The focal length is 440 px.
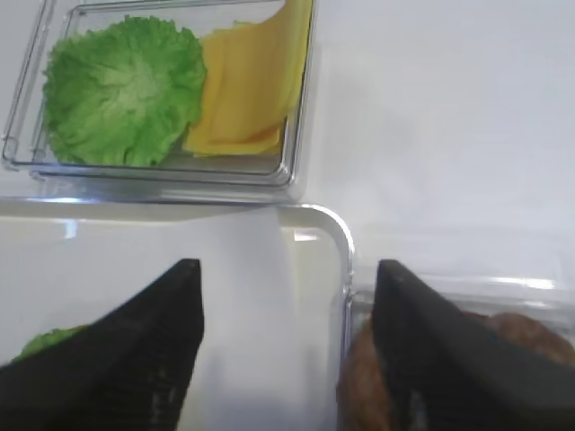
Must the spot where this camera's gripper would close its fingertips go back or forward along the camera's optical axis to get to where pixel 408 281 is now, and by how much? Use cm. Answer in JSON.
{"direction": "back", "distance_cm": 2.0}

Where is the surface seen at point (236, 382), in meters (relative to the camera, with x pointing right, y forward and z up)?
(-0.034, 0.279, -0.114)

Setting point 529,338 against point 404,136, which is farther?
point 404,136

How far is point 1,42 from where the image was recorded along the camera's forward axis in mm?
411

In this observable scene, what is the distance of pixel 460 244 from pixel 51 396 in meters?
0.252

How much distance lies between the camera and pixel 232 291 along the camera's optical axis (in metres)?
0.294

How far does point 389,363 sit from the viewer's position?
0.351ft

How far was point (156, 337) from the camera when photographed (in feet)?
0.282

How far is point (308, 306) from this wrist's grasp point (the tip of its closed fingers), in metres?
0.163

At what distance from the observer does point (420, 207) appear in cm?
28.0

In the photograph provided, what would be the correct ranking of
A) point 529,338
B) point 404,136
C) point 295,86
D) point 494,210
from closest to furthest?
1. point 529,338
2. point 295,86
3. point 494,210
4. point 404,136

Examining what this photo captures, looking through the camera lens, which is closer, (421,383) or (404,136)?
(421,383)

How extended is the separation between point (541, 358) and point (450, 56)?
0.271 m

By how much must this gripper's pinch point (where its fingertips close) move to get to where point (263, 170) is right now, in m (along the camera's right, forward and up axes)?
(-0.016, 0.151, 0.045)

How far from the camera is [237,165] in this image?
282 millimetres

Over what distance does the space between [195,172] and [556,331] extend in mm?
231

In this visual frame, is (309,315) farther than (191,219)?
No

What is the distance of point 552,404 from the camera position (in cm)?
5.3

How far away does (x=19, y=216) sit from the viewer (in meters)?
0.355

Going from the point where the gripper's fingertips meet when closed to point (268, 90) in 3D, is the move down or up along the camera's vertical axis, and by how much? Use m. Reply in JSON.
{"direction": "up", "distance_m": 0.094}

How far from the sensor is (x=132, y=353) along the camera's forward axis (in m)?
0.073

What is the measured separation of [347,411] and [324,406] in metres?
0.061

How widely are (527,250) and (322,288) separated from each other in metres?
0.123

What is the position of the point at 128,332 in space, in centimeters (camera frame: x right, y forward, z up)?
(-2.9, 7.8, -2.3)

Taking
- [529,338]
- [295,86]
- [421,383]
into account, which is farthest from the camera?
[295,86]

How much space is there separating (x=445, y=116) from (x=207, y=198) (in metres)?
0.167

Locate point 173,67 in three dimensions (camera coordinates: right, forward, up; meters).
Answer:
(-0.082, 0.312, 0.095)
